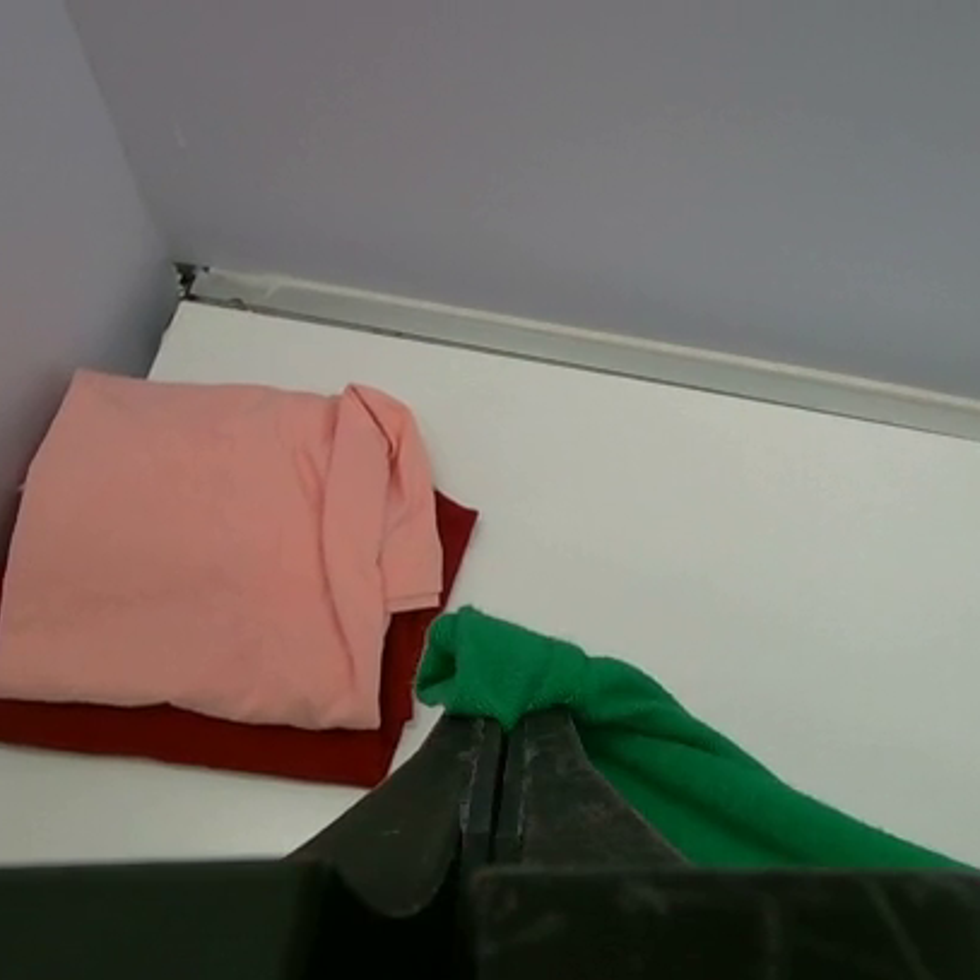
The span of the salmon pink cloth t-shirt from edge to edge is 9.1 inches.
